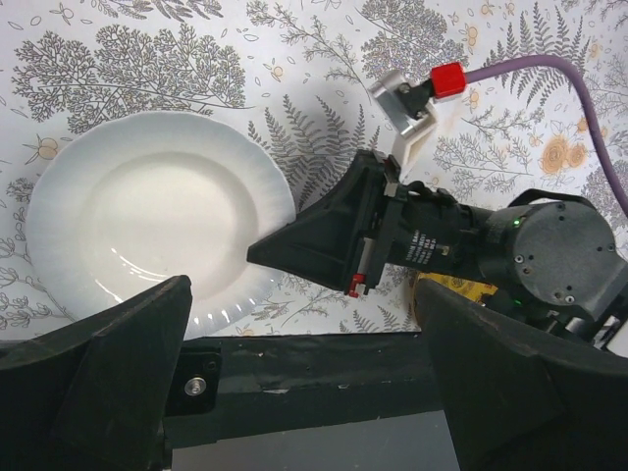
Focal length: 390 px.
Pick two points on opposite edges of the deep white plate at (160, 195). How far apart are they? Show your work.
Actual span ~ 15.4 cm
Edge pixels: (31, 197), (258, 238)
Span in pixels = sqrt((258 - 31)**2 + (238 - 197)**2) = 231 px
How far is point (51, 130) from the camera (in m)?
0.266
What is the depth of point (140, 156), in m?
0.267
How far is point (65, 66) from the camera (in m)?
0.258
